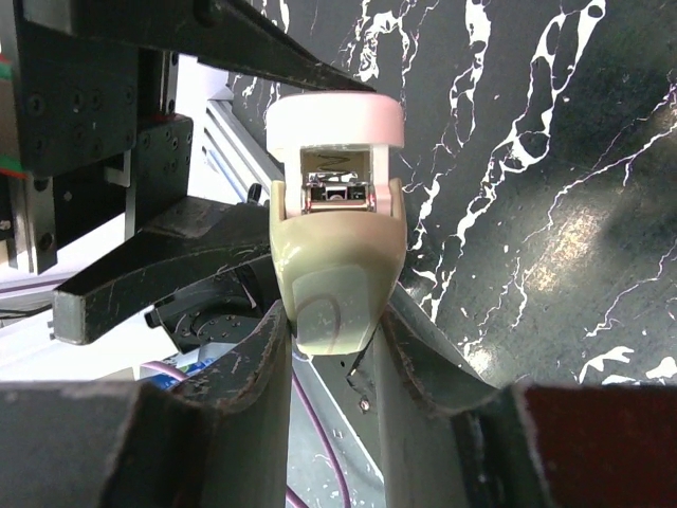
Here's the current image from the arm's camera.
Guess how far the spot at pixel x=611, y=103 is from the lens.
19 centimeters.
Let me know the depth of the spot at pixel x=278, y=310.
13 centimeters.
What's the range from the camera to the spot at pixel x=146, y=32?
11 centimeters.
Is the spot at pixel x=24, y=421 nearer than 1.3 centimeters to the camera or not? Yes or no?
No.
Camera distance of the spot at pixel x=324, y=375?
43 centimeters.
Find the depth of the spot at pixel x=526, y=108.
22 centimeters.
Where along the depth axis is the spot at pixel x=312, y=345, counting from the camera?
13 centimeters.
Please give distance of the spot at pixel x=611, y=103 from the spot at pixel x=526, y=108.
4 centimeters.
